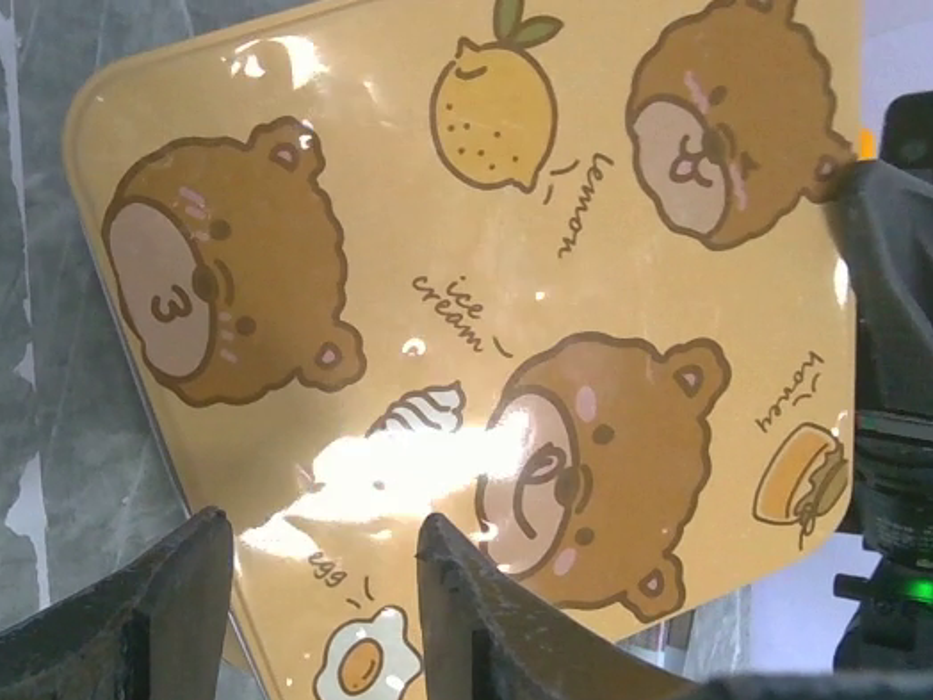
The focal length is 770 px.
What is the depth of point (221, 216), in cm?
16.3
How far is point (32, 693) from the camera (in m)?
0.063
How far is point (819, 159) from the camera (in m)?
0.191
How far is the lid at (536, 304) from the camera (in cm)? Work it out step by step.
True span ≈ 17.4 cm
Edge pixels: (159, 434), (820, 207)
Span in pixels = sqrt((820 - 159)^2 + (434 - 207)^2) = 699 px
Depth = focal length * true span / span in pixels = 770 * 17.4 / 699 = 19.2 cm
